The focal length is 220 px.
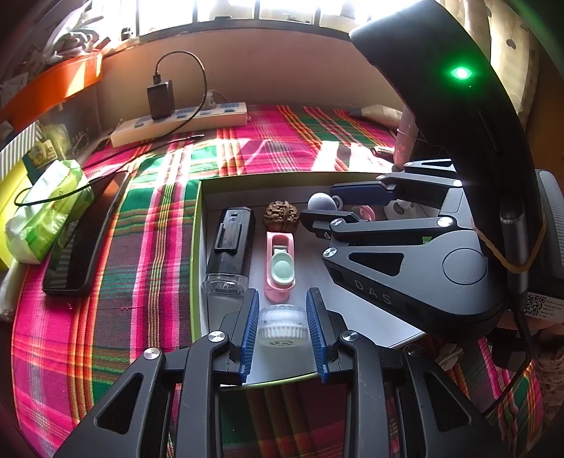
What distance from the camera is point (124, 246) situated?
6.04 inches

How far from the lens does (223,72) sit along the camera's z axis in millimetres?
364

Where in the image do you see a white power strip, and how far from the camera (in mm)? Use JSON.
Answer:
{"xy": [222, 119], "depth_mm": 305}

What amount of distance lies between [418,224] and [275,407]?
0.395 feet

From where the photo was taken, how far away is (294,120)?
361mm

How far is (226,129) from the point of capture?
0.306m

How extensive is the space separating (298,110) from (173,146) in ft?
0.912

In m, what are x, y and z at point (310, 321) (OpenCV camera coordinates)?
(0.014, 0.041, 0.103)

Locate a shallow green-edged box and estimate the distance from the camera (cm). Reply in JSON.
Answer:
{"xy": [196, 225], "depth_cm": 13.4}

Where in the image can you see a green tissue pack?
[46, 211]

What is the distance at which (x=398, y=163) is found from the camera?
268mm

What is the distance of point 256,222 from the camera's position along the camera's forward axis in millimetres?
180

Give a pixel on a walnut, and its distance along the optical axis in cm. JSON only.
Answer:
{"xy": [281, 215], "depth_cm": 15.7}

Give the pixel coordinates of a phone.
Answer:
(83, 240)

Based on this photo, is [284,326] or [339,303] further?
[339,303]

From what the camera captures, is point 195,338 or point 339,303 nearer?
point 195,338

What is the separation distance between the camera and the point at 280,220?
0.156m

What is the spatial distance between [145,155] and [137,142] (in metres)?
0.073

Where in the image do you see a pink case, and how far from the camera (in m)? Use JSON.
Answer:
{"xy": [280, 264], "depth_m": 0.131}

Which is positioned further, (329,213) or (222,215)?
(222,215)

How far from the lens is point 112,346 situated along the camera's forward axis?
10.1cm

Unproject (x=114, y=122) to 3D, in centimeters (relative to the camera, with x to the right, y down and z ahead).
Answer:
(-40.8, -28.5, 35.4)

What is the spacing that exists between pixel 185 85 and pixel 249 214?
0.430 metres
